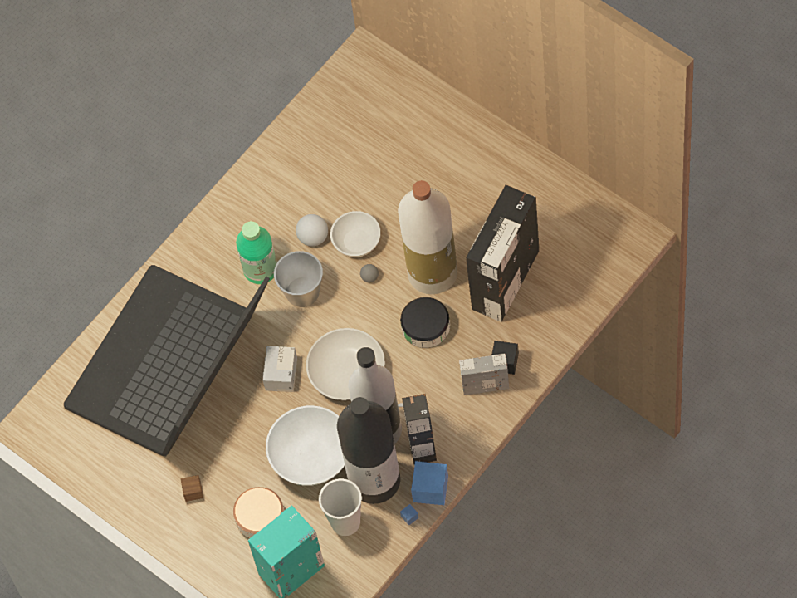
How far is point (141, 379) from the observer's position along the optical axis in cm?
518.2

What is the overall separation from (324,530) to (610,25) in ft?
3.228

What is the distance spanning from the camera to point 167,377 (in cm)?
518.1

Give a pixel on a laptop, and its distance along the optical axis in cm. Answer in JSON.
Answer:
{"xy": [159, 359], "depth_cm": 519.7}

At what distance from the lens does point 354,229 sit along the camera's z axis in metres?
5.290

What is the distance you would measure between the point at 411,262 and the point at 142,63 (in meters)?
1.562

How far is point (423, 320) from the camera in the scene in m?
5.169

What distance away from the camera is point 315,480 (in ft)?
16.643

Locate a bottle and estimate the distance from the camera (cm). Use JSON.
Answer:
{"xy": [369, 450], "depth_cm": 486.0}

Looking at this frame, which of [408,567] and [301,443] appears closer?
[301,443]

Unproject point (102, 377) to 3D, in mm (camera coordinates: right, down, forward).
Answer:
(-513, 136, 5190)

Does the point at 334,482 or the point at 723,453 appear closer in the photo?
the point at 334,482

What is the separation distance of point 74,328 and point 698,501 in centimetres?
134.7

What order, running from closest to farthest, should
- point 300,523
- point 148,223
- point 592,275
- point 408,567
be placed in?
point 300,523 < point 592,275 < point 408,567 < point 148,223

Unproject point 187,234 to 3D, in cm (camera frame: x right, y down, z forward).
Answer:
(-37.5, -11.4, 531.4)

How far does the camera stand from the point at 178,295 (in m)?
5.249

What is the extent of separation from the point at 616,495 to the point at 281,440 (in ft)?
3.645

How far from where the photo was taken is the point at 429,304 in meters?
5.181

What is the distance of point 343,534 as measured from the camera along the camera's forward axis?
5.034 meters
